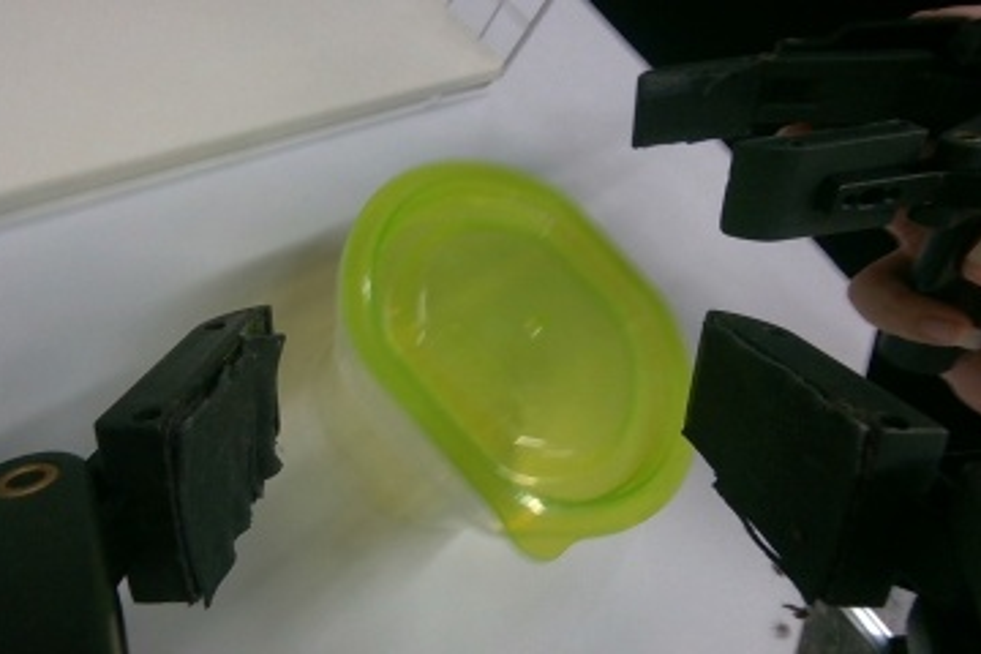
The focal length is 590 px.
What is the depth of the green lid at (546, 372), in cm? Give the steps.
Physical size ≈ 10.3 cm
Edges: (388, 187), (661, 506)
Size in pixels = √((661 − 388)² + (506 − 187)²) = 420 px
Distance = focal length × physical size / size in pixels = 590 × 10.3 / 420 = 14.5 cm
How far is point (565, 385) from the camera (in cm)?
15.5
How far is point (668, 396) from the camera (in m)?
0.164
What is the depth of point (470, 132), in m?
0.290
